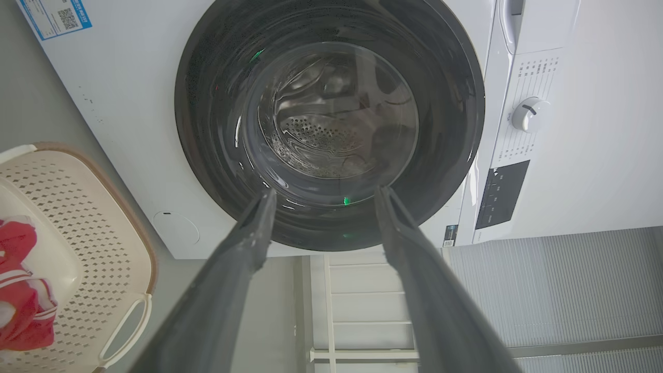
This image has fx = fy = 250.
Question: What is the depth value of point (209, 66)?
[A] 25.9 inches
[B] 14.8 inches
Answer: B

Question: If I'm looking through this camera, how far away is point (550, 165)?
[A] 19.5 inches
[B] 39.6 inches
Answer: A

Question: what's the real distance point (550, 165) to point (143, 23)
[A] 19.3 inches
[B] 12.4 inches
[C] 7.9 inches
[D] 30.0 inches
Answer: D

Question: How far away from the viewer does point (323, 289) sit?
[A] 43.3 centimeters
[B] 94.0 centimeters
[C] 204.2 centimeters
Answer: C

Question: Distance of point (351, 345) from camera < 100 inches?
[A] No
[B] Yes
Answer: B

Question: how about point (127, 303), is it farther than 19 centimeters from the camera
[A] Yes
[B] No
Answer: A

